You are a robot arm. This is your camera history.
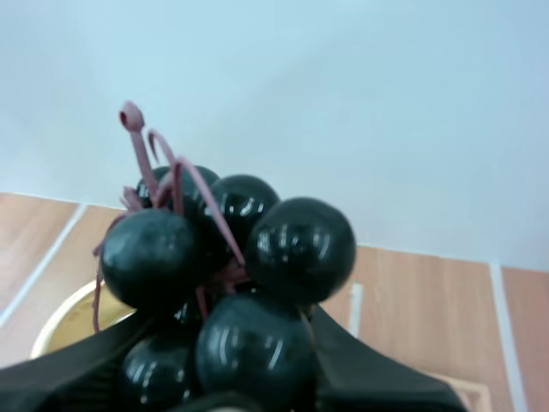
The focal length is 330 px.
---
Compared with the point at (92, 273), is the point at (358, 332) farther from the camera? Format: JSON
{"result": false}
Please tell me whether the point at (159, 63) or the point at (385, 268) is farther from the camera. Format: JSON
{"result": "point at (385, 268)"}
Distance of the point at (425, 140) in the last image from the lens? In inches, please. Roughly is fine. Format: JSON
{"result_in": 11}
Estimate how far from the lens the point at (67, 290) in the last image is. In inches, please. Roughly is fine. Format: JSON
{"result_in": 18}
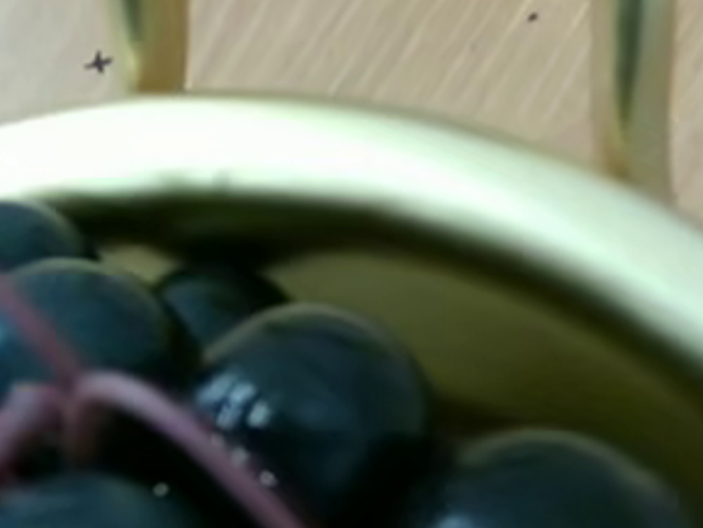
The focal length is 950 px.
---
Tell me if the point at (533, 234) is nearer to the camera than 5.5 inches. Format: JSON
{"result": true}
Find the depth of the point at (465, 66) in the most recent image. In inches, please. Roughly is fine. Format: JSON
{"result_in": 7}
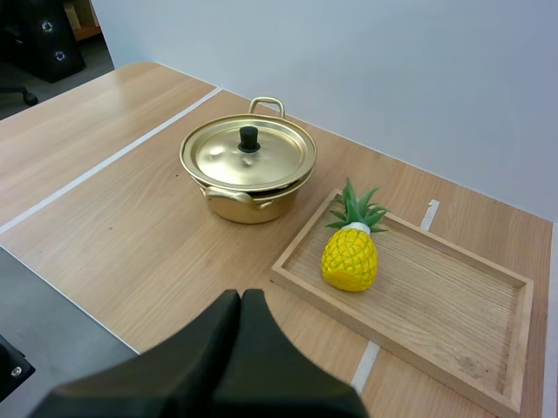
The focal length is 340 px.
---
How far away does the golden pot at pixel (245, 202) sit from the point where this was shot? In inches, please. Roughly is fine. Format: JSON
{"result_in": 15}
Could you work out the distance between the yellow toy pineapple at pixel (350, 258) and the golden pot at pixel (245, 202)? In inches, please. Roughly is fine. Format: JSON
{"result_in": 5}
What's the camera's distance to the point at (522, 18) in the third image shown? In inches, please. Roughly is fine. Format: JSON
{"result_in": 14}
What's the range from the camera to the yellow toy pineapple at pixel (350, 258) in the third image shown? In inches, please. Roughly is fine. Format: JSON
{"result_in": 13}
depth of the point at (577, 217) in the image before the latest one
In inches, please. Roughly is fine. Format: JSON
{"result_in": 3}
